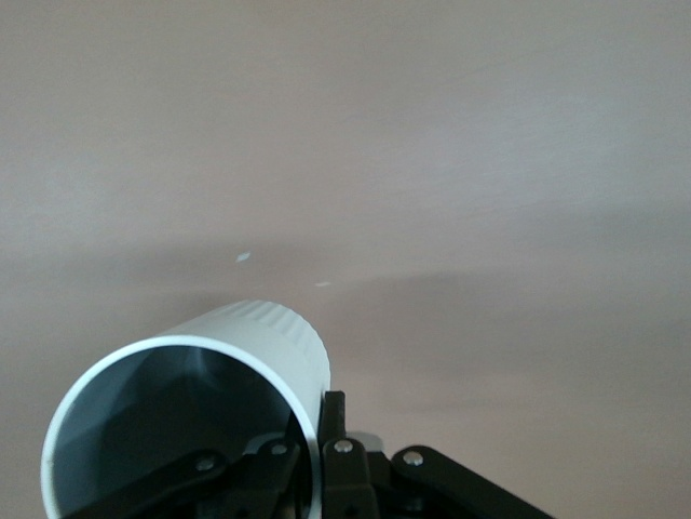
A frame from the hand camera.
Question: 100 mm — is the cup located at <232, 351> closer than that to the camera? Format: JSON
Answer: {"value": false}

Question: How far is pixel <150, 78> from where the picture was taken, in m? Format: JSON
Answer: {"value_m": 0.306}

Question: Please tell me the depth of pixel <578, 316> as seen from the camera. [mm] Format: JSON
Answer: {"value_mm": 329}

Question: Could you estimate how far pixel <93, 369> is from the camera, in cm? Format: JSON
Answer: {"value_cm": 13.0}

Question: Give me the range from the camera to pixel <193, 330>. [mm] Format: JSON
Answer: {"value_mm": 155}

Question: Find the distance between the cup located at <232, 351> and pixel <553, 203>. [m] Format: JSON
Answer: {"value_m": 0.276}

